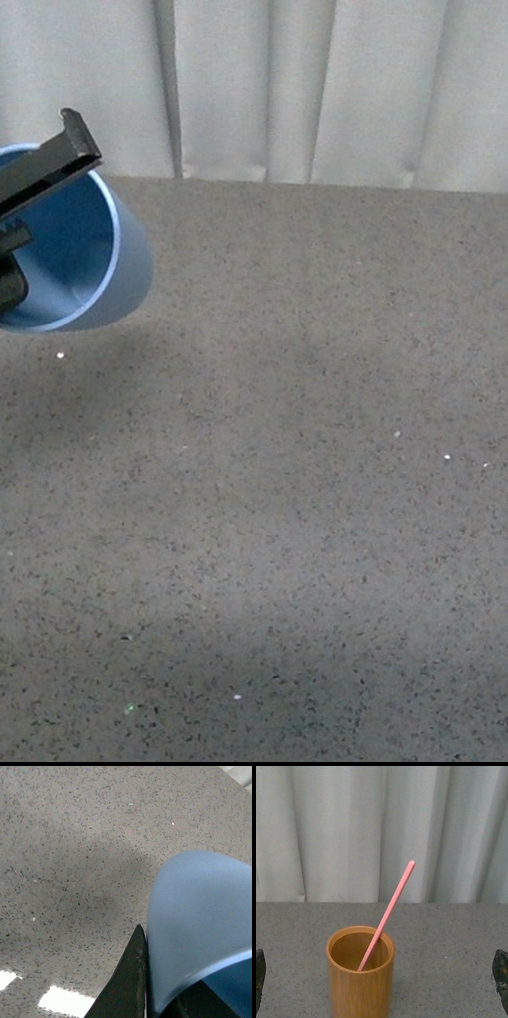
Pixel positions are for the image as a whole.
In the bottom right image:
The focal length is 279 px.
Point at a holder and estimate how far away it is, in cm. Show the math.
Pixel: (361, 993)
Endpoints: (329, 983), (391, 983)
Size in pixels = 391 − 329 = 62 px
Actual size ≈ 7.2 cm
Distance from the camera = focal length × actual size / size in pixels = 279 × 7.2 / 62 = 32.4 cm
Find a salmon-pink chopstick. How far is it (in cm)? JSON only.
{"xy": [387, 913], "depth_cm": 33.6}
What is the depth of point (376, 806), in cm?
53.7
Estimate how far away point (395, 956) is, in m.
0.490
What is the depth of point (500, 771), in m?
0.499
